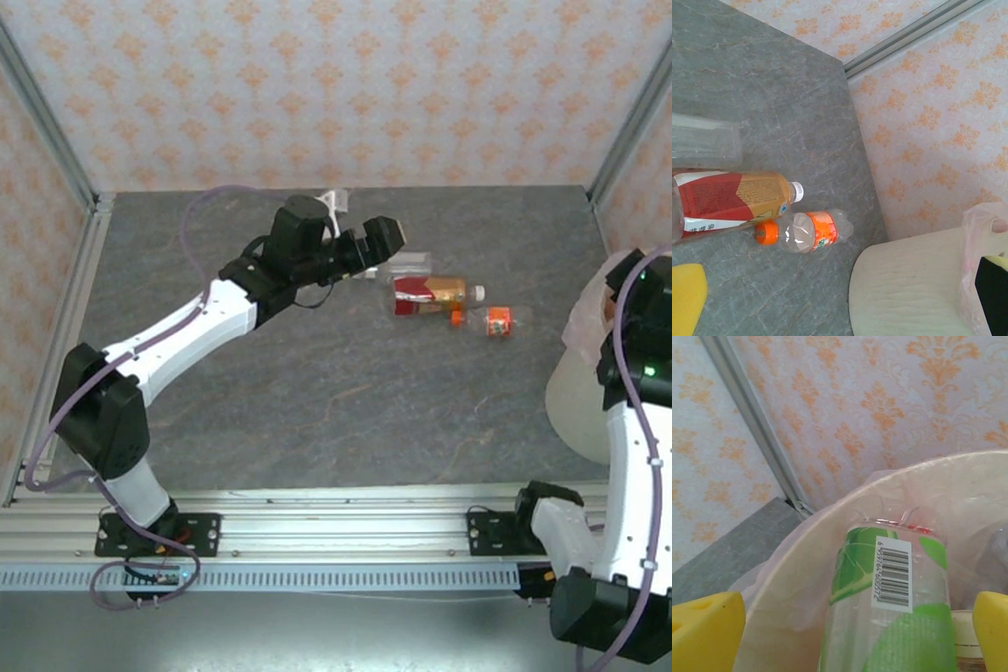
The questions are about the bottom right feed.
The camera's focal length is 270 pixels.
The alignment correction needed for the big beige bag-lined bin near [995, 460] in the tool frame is 8.9 cm to the right and 1.9 cm up.
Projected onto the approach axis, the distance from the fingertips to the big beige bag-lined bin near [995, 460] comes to 10.3 cm.
